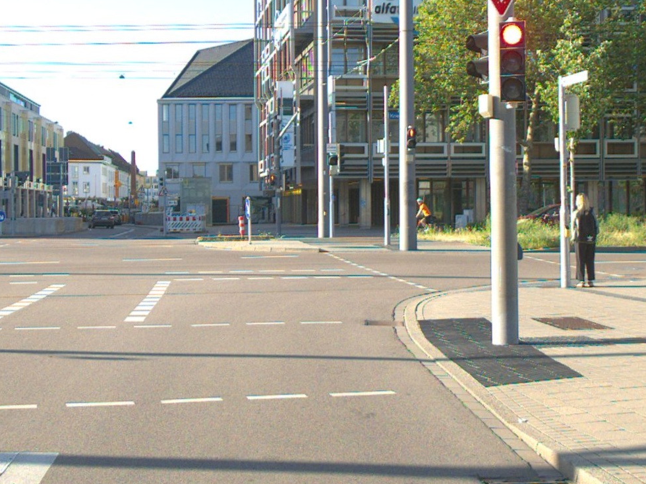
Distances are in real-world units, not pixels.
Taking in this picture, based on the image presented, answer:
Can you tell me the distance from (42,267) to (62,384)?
15.7m

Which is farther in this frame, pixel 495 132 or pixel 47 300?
pixel 495 132

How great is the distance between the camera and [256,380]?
9099mm

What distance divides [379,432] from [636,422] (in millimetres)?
1755

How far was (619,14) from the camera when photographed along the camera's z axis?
59.5 meters

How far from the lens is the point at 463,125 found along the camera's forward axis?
63.4m

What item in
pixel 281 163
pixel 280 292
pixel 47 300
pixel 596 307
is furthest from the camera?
pixel 281 163

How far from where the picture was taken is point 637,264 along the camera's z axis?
25.1 metres

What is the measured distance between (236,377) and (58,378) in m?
1.53

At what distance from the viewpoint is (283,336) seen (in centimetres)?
1202

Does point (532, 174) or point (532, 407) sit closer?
point (532, 407)

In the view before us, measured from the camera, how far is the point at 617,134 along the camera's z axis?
200 feet

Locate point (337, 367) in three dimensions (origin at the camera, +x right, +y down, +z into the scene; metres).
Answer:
(0.14, 1.10, 9.82)

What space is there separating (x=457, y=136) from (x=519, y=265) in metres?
49.7

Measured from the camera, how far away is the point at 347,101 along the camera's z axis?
219ft

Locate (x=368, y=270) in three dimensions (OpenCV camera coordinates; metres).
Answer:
(0.97, 0.58, 22.98)

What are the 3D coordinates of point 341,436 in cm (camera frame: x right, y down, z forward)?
(12, 122, 707)

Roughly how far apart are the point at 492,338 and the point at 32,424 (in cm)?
593

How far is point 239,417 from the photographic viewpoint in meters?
7.58

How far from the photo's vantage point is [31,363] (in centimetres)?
985

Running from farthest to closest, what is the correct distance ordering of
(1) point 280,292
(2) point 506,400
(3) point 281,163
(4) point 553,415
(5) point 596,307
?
(3) point 281,163 → (1) point 280,292 → (5) point 596,307 → (2) point 506,400 → (4) point 553,415

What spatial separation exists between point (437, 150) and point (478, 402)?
60053 mm

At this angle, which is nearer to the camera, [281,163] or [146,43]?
[146,43]
